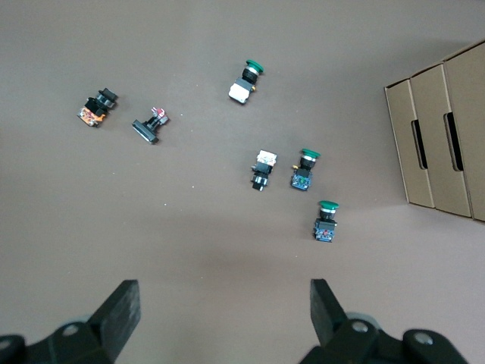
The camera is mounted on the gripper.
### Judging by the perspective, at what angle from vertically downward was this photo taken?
5°

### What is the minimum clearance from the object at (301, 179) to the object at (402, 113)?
15.6 cm

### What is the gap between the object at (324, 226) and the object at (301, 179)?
3.7 cm

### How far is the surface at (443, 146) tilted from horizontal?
89°

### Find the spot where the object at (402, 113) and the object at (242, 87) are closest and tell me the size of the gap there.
24.2 cm

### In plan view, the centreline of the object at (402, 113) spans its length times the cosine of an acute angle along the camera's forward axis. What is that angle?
15°

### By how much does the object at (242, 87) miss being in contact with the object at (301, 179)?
14.5 cm

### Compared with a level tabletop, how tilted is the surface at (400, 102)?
90°

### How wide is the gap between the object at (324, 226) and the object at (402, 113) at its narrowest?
14.3 cm

